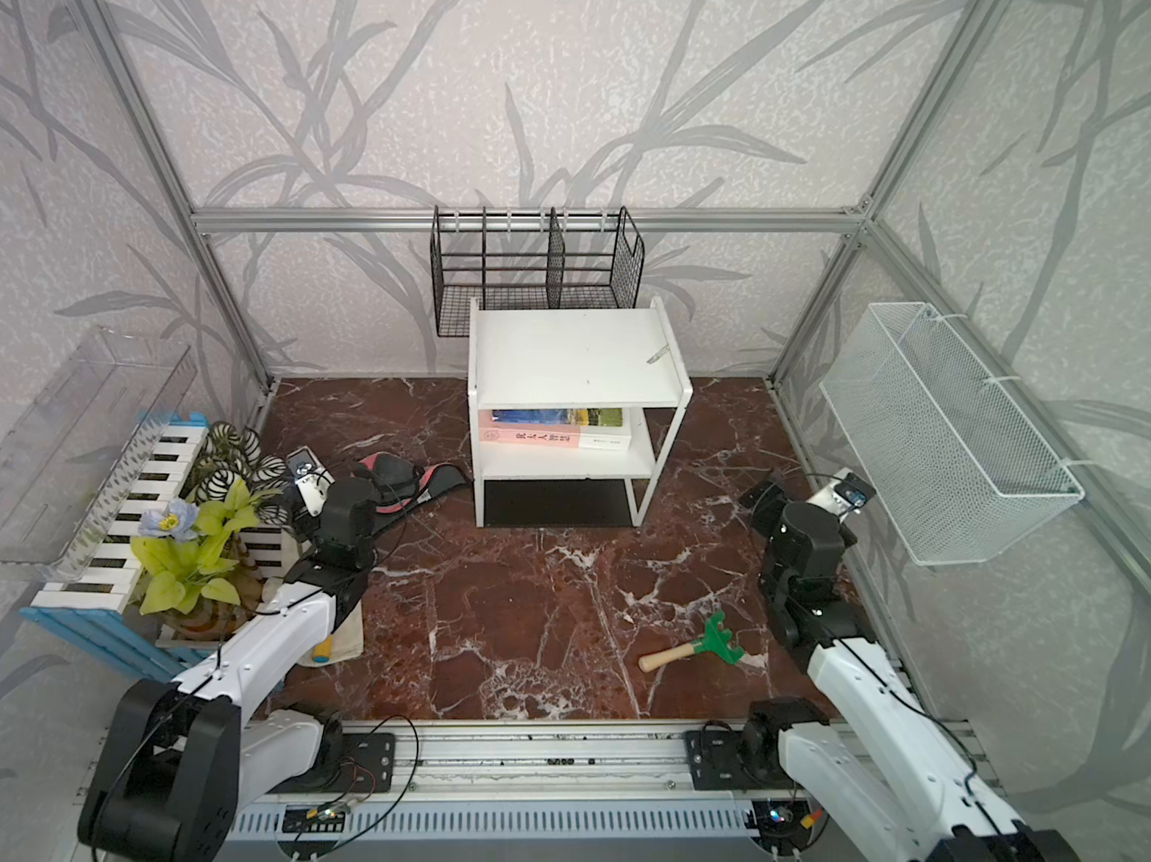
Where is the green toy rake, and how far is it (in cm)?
(717, 641), 86.1 cm
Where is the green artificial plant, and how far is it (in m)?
(180, 546), 0.725 m
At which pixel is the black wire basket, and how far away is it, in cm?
(493, 255), 104.4 cm
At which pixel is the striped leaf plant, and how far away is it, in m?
(228, 456), 0.782 m
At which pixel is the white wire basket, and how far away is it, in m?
(937, 472), 0.804 m
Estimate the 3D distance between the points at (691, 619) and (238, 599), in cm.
68.1
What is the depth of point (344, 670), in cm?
83.6
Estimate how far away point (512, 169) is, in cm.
91.8
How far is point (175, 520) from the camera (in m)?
0.666
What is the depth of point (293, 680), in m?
0.826
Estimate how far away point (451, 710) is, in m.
0.796
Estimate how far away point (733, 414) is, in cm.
117.1
